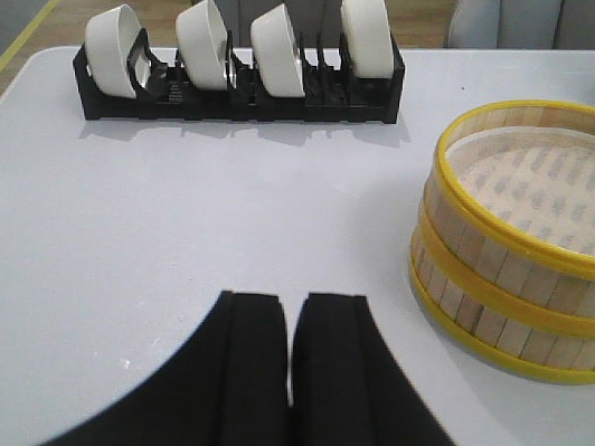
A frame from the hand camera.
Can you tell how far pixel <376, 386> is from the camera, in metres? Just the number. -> 0.087
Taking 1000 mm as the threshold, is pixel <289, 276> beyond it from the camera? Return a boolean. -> False
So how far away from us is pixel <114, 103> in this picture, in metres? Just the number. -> 0.691
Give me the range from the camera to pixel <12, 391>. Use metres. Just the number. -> 0.410
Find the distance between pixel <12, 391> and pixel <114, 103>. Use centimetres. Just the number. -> 39.5
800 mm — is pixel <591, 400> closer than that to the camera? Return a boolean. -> True
